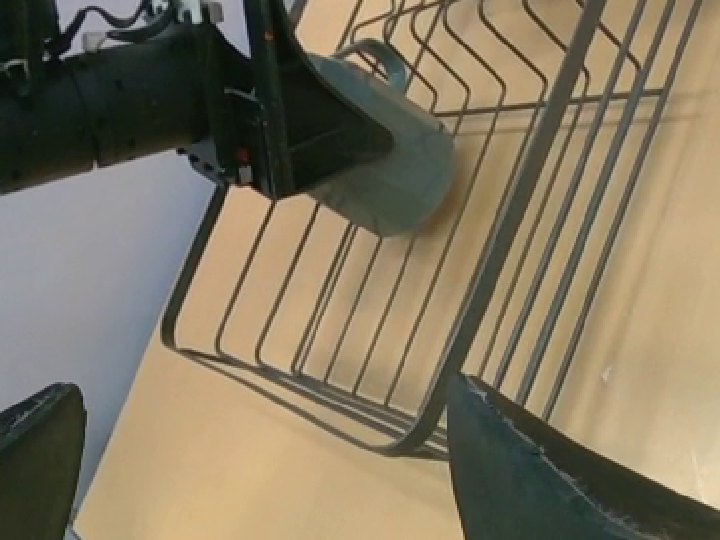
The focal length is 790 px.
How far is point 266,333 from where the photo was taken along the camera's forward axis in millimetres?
608

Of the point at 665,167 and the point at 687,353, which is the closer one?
the point at 687,353

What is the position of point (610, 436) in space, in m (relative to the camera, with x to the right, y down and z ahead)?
(0.112, 0.075, 0.360)

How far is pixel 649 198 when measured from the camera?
0.40 m

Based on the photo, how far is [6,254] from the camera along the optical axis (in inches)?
28.67

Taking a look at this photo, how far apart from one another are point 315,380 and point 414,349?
9.2 cm

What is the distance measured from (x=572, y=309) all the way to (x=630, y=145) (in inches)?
3.65

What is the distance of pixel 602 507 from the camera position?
0.09 meters

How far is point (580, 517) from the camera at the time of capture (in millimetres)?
83

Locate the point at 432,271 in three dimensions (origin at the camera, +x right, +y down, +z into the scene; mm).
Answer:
(44, 2, 494)

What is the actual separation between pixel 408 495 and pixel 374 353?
0.10 meters

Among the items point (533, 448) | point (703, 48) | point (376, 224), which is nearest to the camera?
point (533, 448)

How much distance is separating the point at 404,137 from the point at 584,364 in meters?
0.16

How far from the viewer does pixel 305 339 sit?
0.56m

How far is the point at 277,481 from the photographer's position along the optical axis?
1.718 feet

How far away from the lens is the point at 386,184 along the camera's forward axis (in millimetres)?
465

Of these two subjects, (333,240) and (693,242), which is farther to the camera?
(333,240)

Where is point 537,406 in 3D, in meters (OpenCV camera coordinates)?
(0.088, 0.068, 0.396)

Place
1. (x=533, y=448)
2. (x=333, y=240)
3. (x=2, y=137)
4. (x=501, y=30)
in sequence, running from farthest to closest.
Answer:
(x=333, y=240)
(x=501, y=30)
(x=2, y=137)
(x=533, y=448)

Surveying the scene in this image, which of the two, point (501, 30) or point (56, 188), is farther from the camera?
point (56, 188)

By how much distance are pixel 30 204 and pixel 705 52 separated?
0.59 m

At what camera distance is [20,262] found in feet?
2.42

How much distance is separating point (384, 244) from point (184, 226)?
0.36 metres
